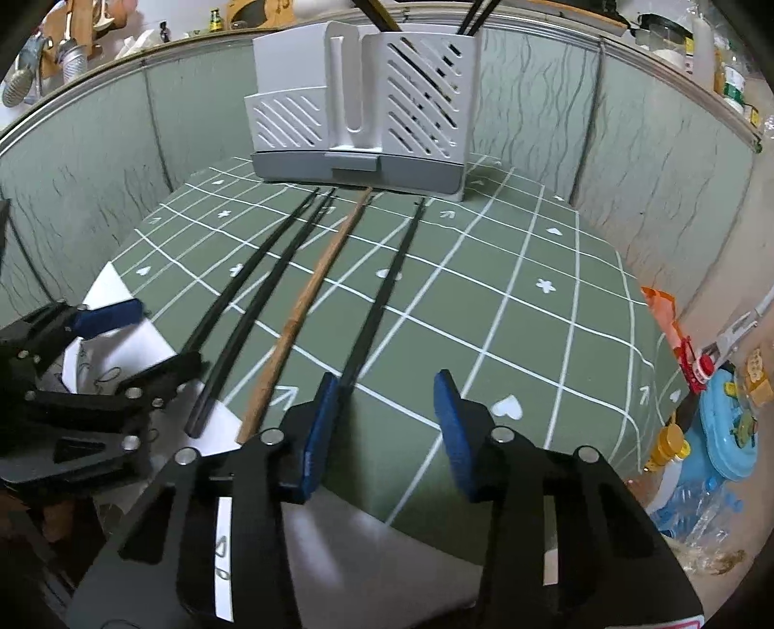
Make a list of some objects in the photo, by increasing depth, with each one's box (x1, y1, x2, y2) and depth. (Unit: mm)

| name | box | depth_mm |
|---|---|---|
| brown wooden chopstick | [236, 187, 373, 444] | 132 |
| white plastic utensil holder | [245, 22, 480, 199] | 231 |

